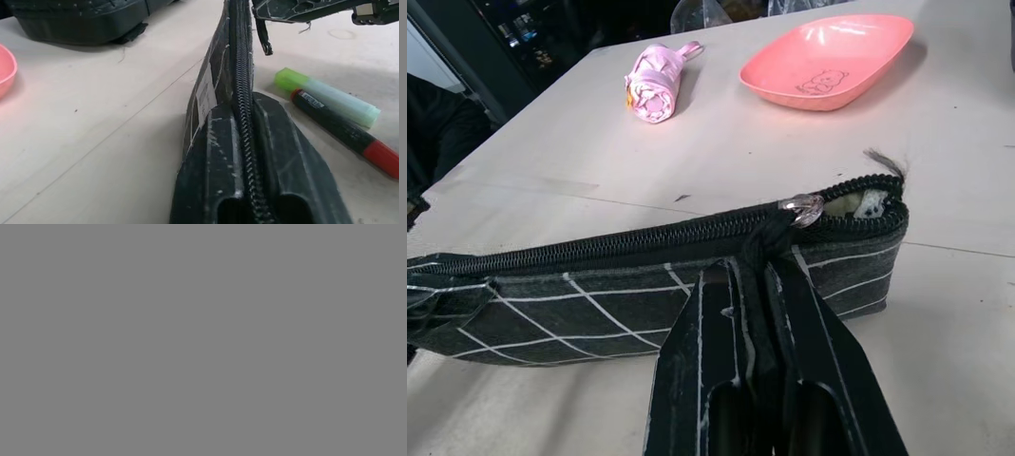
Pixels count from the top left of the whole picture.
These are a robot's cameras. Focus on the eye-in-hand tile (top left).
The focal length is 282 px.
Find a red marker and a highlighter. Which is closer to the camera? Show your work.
Red marker: pixel (351, 135), depth ≈ 23.8 cm
Highlighter: pixel (329, 97), depth ≈ 28.4 cm
Comparison: 23.8 < 28.4
Closer: red marker
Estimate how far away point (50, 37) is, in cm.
40.4
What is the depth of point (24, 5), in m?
0.383
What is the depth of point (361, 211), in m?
0.187
